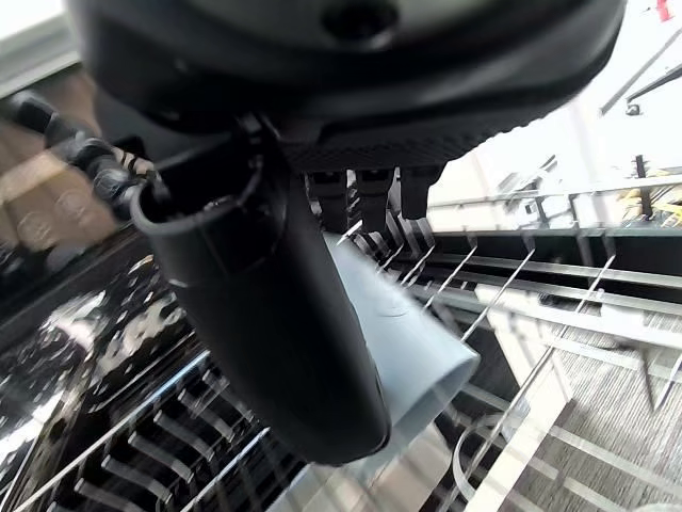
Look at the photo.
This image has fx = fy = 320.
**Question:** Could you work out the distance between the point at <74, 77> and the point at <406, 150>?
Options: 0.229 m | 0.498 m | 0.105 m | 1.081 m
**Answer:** 0.229 m

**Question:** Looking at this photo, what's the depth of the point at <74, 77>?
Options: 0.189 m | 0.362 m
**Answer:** 0.189 m

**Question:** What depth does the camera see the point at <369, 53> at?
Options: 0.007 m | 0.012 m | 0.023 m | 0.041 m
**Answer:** 0.041 m

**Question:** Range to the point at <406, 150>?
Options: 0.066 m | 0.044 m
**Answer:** 0.066 m

